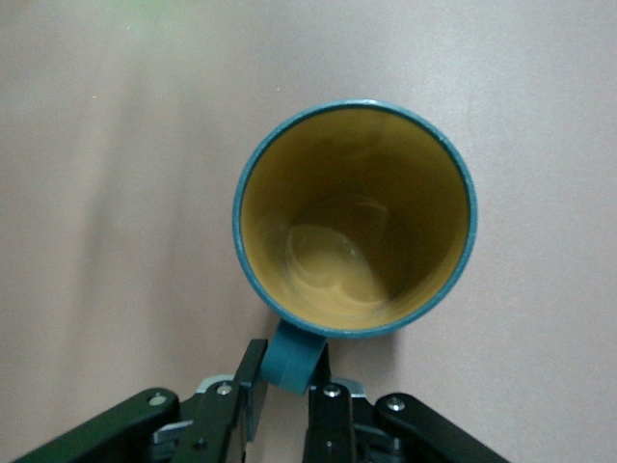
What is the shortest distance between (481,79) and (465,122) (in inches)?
1.28

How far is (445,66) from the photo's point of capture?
9.73 inches

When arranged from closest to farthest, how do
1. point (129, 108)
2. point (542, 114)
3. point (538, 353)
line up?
point (538, 353), point (542, 114), point (129, 108)

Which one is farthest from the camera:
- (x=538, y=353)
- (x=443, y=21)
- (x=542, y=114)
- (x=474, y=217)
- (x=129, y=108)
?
(x=129, y=108)

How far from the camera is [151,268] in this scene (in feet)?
0.81

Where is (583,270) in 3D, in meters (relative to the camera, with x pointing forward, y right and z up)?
(0.202, 0.148, -0.019)

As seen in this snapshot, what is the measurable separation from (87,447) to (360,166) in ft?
0.48

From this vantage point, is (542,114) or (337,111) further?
(542,114)

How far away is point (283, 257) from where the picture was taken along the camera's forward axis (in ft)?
0.71

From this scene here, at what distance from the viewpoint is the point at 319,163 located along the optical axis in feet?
0.57

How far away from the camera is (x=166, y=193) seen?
25.9cm

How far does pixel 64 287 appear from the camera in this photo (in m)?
0.25

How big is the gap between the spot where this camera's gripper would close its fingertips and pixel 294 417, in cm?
6.0

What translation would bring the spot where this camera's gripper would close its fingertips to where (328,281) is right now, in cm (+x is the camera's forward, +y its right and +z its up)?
(5.2, 2.0, 3.6)

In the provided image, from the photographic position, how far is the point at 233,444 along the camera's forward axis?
0.10 m

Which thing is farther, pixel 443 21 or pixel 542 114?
pixel 443 21

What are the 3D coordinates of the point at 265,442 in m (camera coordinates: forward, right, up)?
(0.208, -0.026, -0.116)

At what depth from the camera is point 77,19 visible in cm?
31.8

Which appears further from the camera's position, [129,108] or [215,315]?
[129,108]

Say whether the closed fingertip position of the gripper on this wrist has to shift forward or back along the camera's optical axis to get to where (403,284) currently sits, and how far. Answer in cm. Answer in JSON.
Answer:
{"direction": "forward", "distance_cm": 4.2}

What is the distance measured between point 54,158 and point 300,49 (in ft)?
0.67

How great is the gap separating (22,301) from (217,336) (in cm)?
14.7

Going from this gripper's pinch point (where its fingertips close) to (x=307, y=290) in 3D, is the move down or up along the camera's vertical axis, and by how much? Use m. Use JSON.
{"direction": "up", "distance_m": 0.031}

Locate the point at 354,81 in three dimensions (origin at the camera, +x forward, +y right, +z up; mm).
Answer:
(256, 29, 106)

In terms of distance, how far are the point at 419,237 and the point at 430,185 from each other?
1.81 inches

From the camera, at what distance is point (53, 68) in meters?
0.31

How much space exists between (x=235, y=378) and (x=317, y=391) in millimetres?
29
